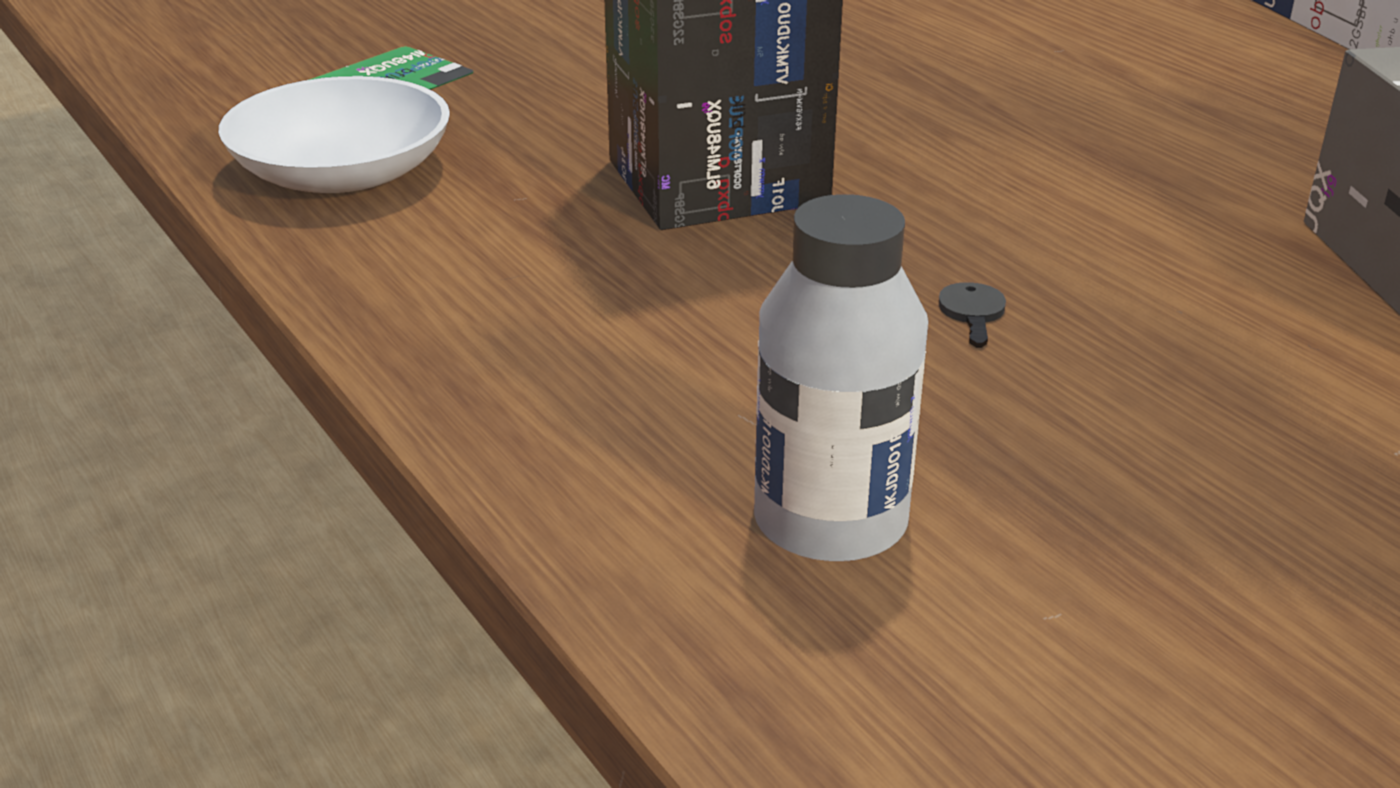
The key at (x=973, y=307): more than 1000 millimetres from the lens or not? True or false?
false

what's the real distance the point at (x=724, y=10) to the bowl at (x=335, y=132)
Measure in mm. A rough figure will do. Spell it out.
two hundred nine millimetres

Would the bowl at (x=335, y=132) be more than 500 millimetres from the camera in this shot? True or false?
true

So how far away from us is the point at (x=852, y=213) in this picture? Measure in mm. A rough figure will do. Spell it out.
four hundred sixteen millimetres

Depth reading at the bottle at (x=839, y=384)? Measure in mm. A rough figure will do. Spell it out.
four hundred fifteen millimetres

